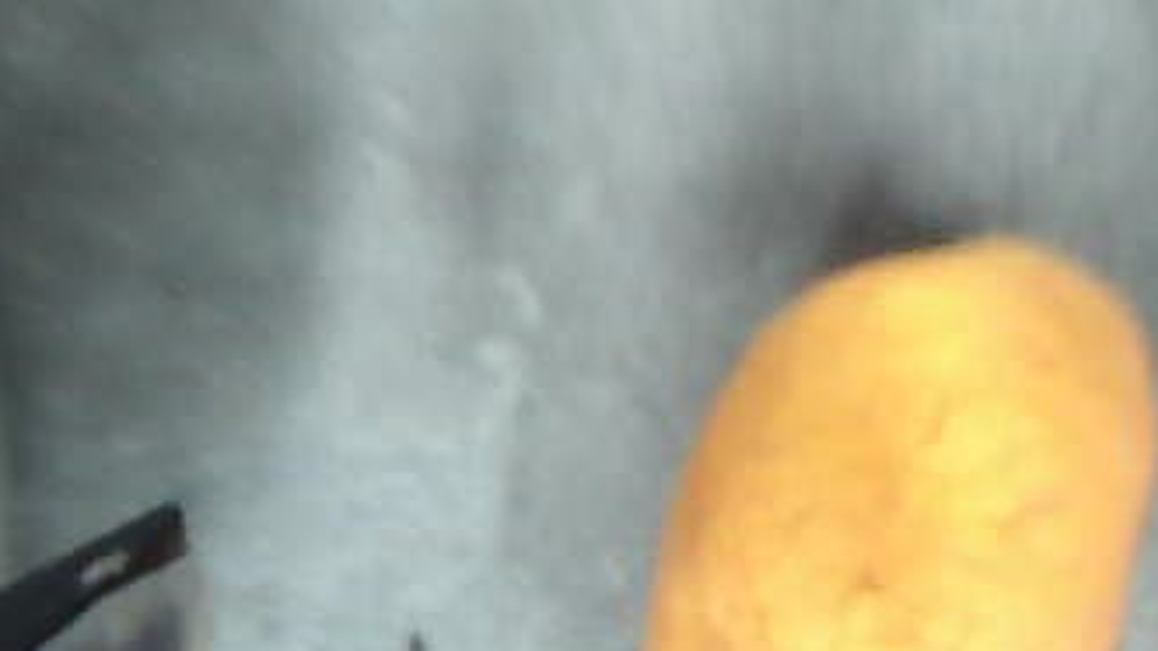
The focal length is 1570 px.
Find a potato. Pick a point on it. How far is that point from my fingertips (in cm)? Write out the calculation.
Where the fingertips would meet: at (687, 548), depth ~ 13.4 cm
Potato: at (904, 568), depth ~ 18.3 cm
Ahead = object depth - fingertip depth = 18.3 - 13.4 = 4.9 cm
Right of the fingertips ~ 2.5 cm
Down from the fingertips ~ 1.2 cm
Total distance = sqrt(ahead**2 + right**2 + down**2) = sqrt(4.9**2 + 2.5**2 + 1.2**2) = 5.6 cm
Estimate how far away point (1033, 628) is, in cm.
18.4
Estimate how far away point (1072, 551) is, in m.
0.19
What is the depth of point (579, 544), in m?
0.25
